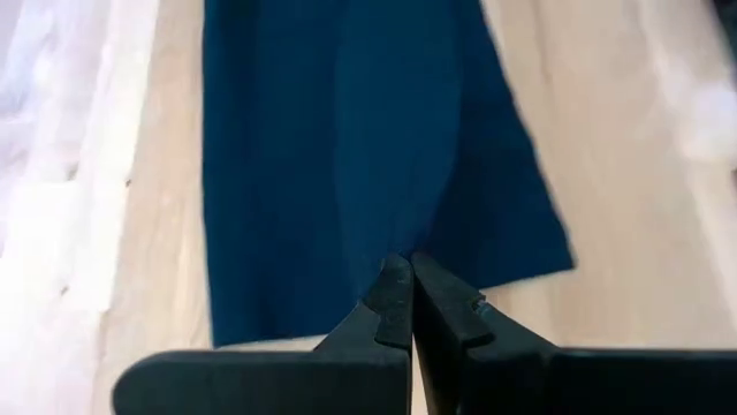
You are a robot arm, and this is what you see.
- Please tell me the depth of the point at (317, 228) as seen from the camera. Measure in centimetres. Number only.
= 24.9
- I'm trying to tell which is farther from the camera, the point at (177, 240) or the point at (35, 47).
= point at (35, 47)
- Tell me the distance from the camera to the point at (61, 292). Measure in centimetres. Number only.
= 25.9
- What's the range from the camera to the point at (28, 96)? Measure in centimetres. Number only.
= 31.4
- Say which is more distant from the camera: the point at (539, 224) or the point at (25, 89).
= point at (25, 89)
